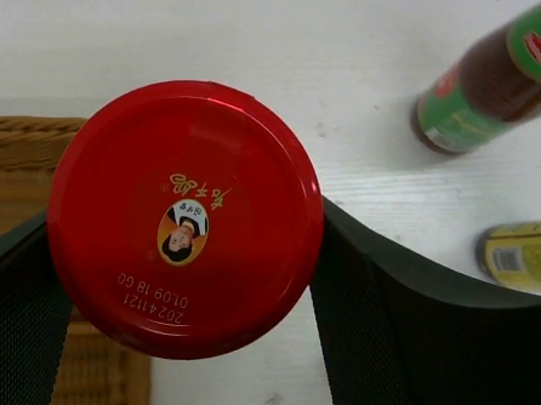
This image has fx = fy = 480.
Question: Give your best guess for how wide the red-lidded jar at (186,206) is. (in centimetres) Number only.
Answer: 6.4

